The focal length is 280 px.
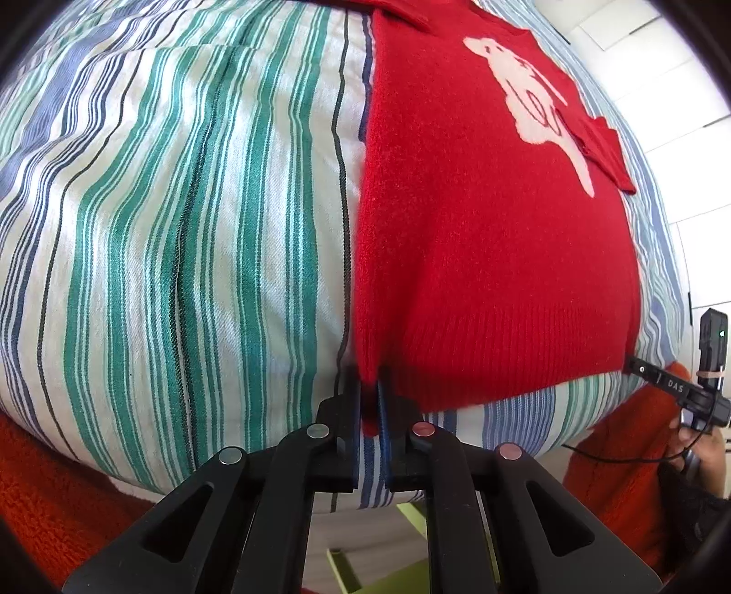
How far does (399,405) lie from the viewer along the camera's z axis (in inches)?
3.68

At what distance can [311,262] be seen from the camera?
0.376ft

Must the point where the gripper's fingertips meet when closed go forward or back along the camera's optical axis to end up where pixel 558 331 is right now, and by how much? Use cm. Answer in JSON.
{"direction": "forward", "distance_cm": 2.3}

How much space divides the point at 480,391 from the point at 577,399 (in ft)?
0.334

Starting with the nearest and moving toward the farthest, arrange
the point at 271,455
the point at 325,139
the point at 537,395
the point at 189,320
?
1. the point at 271,455
2. the point at 189,320
3. the point at 325,139
4. the point at 537,395

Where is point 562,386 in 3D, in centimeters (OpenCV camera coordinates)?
(14.0, 5.8, 15.6)

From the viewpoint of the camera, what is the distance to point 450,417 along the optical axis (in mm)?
137

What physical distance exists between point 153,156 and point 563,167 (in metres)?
0.306

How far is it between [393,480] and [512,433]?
121 millimetres

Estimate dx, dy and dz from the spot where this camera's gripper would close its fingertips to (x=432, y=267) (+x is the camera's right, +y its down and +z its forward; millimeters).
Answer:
(34, -52, 5)

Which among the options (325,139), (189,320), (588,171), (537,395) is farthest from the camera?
(588,171)

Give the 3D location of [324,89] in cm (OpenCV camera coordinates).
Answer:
(-2.1, -11.8, 12.2)

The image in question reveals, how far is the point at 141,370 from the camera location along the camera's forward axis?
0.087 metres

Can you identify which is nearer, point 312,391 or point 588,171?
point 312,391

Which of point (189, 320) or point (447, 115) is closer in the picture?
point (189, 320)

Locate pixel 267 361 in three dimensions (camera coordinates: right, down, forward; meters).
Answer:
(-0.038, 0.023, 0.108)

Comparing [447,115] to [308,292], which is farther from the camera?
[447,115]

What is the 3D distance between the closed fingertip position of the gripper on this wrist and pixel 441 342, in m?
0.042

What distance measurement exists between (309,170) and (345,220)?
0.097 ft

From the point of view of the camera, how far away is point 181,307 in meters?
0.095

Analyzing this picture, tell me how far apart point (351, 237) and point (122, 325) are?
107mm

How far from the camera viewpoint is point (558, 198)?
0.174m

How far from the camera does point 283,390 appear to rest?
0.111 metres

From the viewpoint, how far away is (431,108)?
14.7 cm

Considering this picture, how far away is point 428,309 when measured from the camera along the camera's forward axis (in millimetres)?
133

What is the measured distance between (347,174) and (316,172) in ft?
0.049

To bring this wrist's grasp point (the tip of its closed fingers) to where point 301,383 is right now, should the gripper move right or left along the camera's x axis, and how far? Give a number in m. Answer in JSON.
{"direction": "left", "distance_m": 0.025}
